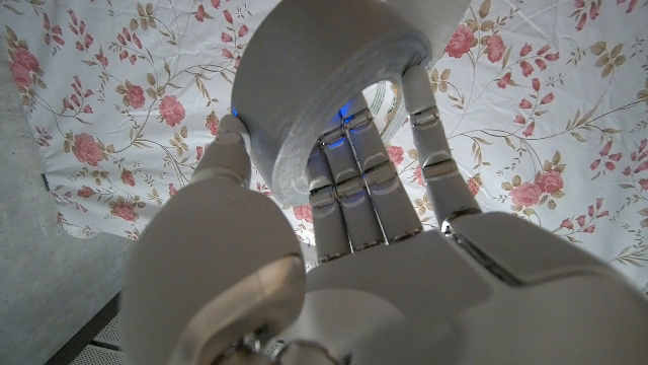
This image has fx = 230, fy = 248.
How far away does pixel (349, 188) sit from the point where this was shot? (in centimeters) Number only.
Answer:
10.3
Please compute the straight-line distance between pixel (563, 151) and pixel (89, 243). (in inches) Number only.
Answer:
63.4
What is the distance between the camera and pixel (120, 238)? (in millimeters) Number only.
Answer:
1140
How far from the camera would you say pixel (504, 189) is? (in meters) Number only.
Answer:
0.495
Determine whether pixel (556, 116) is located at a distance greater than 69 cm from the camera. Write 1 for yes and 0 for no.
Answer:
0
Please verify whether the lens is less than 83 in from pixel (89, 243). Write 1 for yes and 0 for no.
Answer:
1
